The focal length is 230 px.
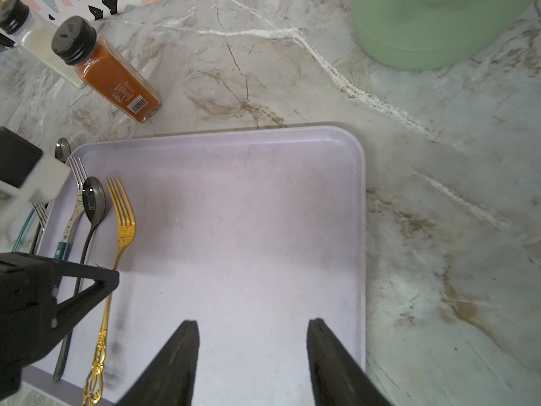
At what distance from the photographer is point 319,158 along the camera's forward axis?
218 millimetres

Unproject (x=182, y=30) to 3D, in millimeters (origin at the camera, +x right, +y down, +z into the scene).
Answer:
(-129, -234, 322)

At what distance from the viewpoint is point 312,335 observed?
0.091m

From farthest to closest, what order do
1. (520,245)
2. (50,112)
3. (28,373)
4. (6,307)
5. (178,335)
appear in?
(50,112), (28,373), (520,245), (6,307), (178,335)

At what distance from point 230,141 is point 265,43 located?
0.417 feet

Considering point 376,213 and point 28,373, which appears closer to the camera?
point 376,213

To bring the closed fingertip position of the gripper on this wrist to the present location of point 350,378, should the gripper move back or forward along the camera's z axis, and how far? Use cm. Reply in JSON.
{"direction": "back", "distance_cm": 2.9}

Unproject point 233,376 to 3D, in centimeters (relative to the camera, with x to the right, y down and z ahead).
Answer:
(-3.2, 13.5, 19.0)

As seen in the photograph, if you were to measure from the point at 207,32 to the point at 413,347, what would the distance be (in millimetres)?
393

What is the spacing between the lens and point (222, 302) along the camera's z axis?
8.16 inches

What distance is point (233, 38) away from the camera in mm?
292

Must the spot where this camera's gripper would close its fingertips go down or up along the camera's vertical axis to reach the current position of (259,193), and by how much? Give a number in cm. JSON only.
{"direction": "up", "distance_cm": 5.9}

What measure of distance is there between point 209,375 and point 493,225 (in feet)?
0.812

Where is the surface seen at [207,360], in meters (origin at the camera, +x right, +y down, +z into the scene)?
(-0.056, 0.130, 0.198)

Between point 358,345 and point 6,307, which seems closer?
point 6,307

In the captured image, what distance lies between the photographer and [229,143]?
0.813 ft

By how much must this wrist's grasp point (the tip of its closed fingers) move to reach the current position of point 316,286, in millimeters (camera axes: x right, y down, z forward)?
(44, 14, 97)

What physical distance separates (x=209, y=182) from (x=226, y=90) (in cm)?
11.1

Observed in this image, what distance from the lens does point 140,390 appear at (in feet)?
0.189

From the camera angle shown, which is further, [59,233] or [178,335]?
[59,233]

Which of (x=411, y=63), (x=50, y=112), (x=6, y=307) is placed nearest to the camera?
(x=6, y=307)

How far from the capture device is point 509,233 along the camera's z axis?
0.568ft

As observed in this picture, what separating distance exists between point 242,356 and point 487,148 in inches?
9.86

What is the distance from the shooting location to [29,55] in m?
0.432

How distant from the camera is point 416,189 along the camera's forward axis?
19.5cm

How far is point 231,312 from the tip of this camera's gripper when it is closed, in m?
0.119

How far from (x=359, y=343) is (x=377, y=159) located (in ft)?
0.456
